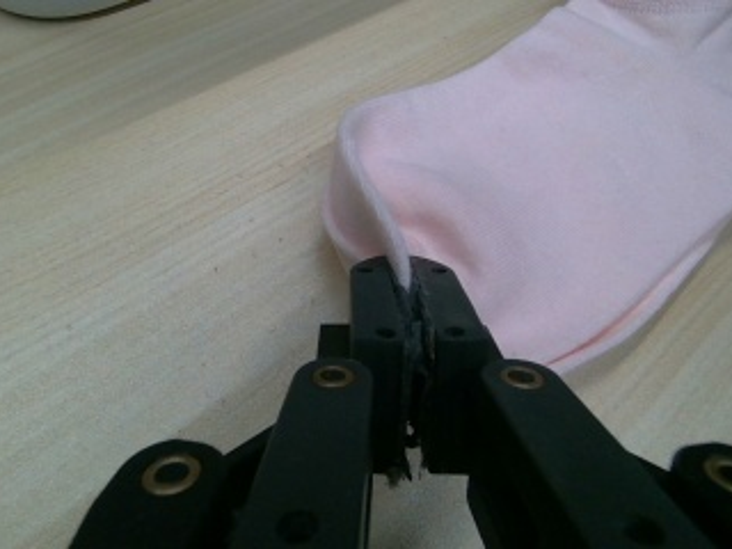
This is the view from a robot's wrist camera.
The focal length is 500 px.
Q1. Can you tell how far the point at (538,188) is from the camera?
A1. ~0.128 m.

Q2. Give me the depth of the pink sock at (602,161).
A2. ~0.138 m.

Q3. Compute the depth of the point at (69,227) in camera coordinates.
A3. ~0.119 m.

